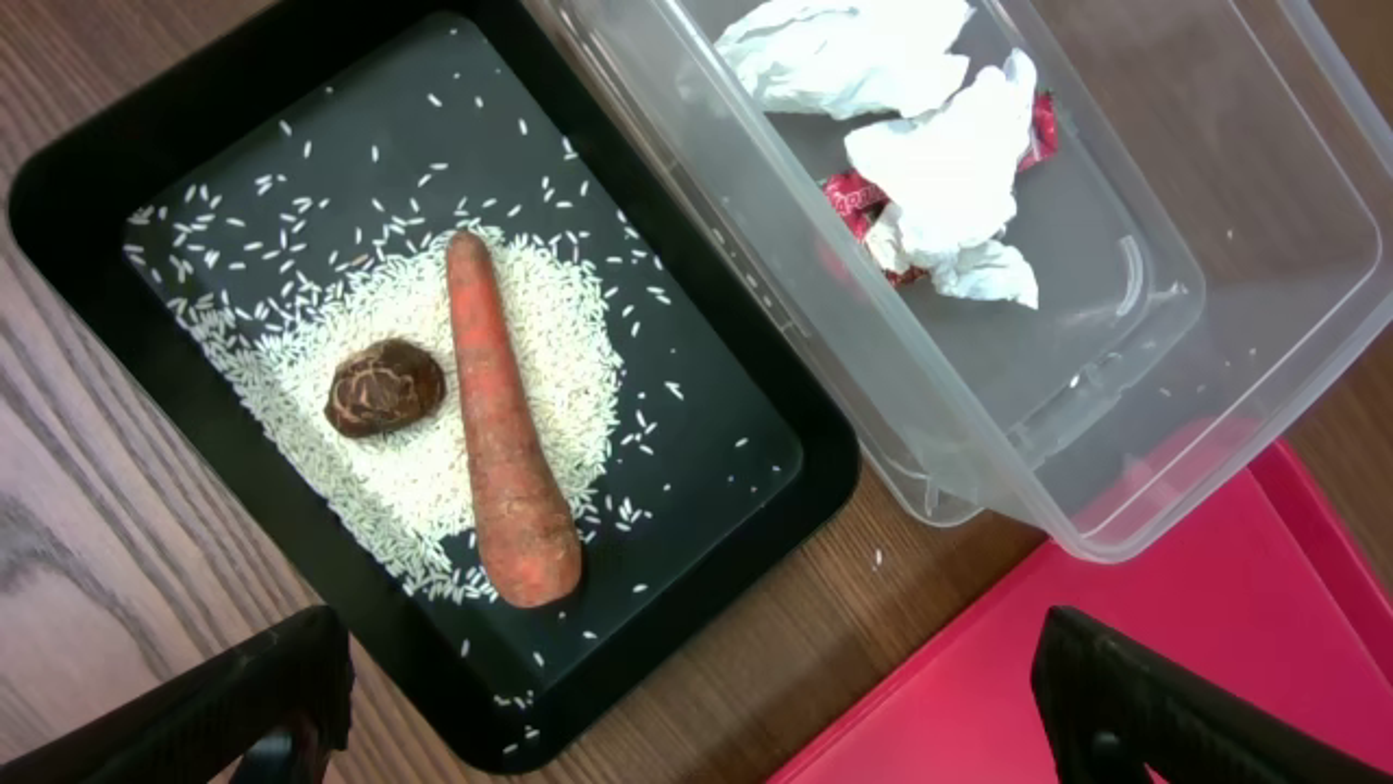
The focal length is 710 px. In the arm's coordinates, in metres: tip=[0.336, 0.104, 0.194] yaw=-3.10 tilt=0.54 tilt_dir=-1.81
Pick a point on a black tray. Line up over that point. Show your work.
Black tray: pixel (190, 131)
Going straight down, the gripper lands at: (613, 502)
Offset right in the image ≈ -0.158 m
Offset up in the image ≈ 0.137 m
Image right, in the arm's axes = (cos(yaw), sin(yaw)) = (cos(-3.10), sin(-3.10)) = (-0.999, -0.042)
Image up, in the arm's axes = (-sin(yaw), cos(yaw)) = (0.042, -0.999)
Move = offset right × image right + offset up × image up = -0.158 × (-0.999, -0.042) + 0.137 × (0.042, -0.999) = (0.164, -0.130) m
New position = tip + move = (0.336, 0.104) + (0.164, -0.130) = (0.500, -0.026) m
Length of the move = √(0.164² + (-0.130)²) = 0.209 m
Lined up before moving (within 0.02 m)? 0.209 ≥ 0.02, so no
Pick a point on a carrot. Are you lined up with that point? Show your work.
Carrot: pixel (529, 541)
Going straight down, the gripper lands at: (613, 502)
Offset right in the image ≈ -0.031 m
Offset up in the image ≈ -0.010 m
Image right, in the arm's axes = (cos(yaw), sin(yaw)) = (cos(-3.10), sin(-3.10)) = (-0.999, -0.042)
Image up, in the arm's axes = (-sin(yaw), cos(yaw)) = (0.042, -0.999)
Move = offset right × image right + offset up × image up = -0.031 × (-0.999, -0.042) + (-0.010) × (0.042, -0.999) = (0.031, 0.011) m
New position = tip + move = (0.336, 0.104) + (0.031, 0.011) = (0.367, 0.115) m
Length of the move = √(0.031² + 0.011²) = 0.033 m
Lined up (within 0.02 m)? 0.033 ≥ 0.02, so no
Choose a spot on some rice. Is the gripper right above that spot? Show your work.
Rice: pixel (388, 480)
Going straight down, the gripper lands at: (613, 502)
Offset right in the image ≈ -0.089 m
Offset up in the image ≈ 0.009 m
Image right, in the arm's axes = (cos(yaw), sin(yaw)) = (cos(-3.10), sin(-3.10)) = (-0.999, -0.042)
Image up, in the arm's axes = (-sin(yaw), cos(yaw)) = (0.042, -0.999)
Move = offset right × image right + offset up × image up = -0.089 × (-0.999, -0.042) + 0.009 × (0.042, -0.999) = (0.089, -0.005) m
New position = tip + move = (0.336, 0.104) + (0.089, -0.005) = (0.425, 0.099) m
Length of the move = √(0.089² + (-0.005)²) = 0.089 m
Lined up (within 0.02 m)? 0.089 ≥ 0.02, so no
